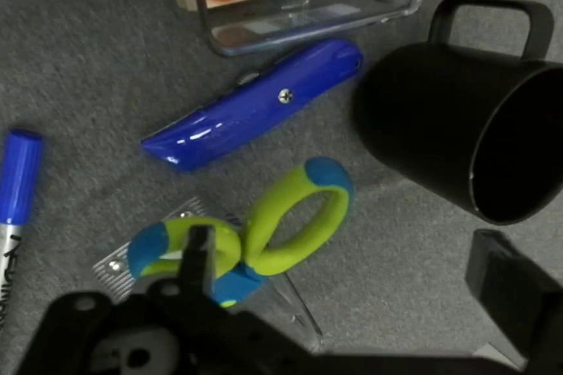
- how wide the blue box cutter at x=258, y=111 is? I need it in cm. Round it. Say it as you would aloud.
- three centimetres
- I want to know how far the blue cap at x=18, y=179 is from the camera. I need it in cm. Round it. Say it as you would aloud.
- twenty-three centimetres
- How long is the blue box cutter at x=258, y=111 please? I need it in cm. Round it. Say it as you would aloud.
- thirteen centimetres
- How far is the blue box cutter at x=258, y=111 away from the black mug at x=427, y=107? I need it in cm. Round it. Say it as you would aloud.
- nine centimetres
